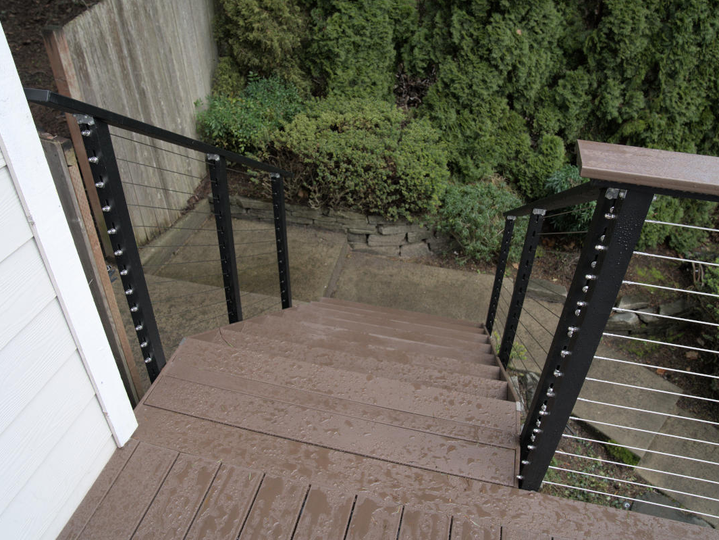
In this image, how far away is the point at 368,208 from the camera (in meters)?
4.99

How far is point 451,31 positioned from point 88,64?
12.6 feet

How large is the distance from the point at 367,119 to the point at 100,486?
4332mm

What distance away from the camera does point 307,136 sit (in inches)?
188

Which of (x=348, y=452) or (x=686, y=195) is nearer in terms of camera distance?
(x=686, y=195)

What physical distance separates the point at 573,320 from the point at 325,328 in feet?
5.91

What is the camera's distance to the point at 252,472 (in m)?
1.53

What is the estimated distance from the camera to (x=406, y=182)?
4.82 metres

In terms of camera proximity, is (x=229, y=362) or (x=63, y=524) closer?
(x=63, y=524)

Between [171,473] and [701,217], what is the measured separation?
6.43m

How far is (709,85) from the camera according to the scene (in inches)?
212

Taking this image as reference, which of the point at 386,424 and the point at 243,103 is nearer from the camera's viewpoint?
the point at 386,424

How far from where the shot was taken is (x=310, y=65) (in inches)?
219

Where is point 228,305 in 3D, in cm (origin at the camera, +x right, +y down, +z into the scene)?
(-70, 19, 264)

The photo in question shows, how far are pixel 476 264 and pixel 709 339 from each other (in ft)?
6.98

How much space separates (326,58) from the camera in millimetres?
5464

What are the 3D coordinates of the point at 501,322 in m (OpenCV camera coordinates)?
(1.30, 0.48, 4.50)

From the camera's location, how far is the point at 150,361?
1849mm

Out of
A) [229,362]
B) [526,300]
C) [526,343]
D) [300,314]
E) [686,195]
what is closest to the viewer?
[686,195]

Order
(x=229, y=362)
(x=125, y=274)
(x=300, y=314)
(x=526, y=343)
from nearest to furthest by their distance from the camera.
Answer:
(x=125, y=274), (x=229, y=362), (x=300, y=314), (x=526, y=343)

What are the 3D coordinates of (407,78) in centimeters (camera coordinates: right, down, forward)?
(57, -228, 584)

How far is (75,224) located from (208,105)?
4.10 meters

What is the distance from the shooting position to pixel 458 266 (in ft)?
17.0
